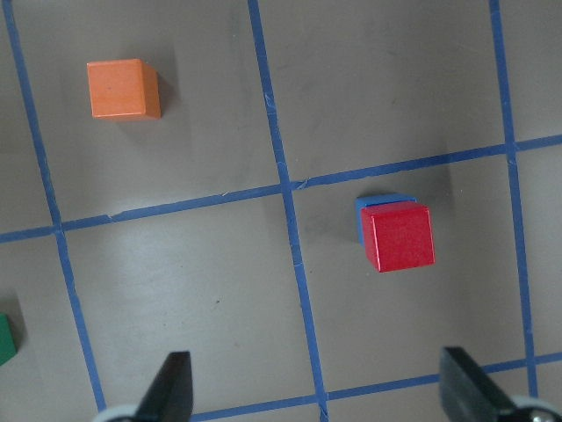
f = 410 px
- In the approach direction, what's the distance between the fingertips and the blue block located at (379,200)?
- 23.8 cm.
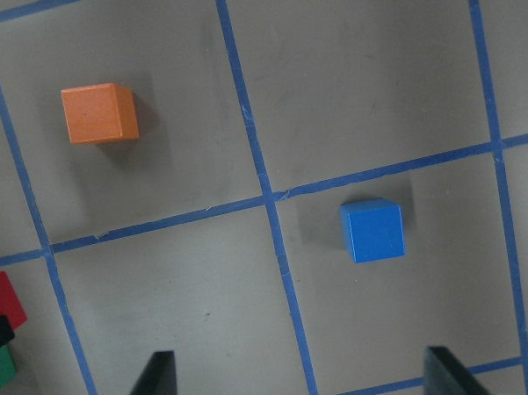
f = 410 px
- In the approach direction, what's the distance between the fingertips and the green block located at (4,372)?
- 27.7 cm.
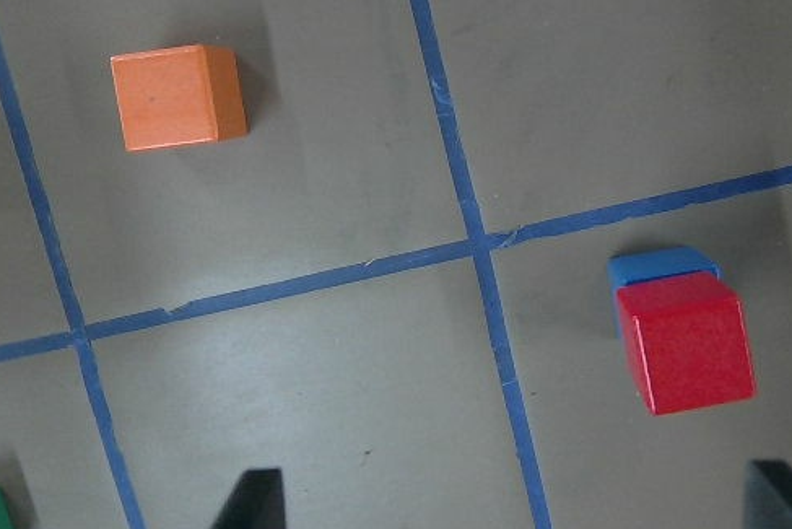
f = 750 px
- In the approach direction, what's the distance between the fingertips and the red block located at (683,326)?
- 17.7 cm.
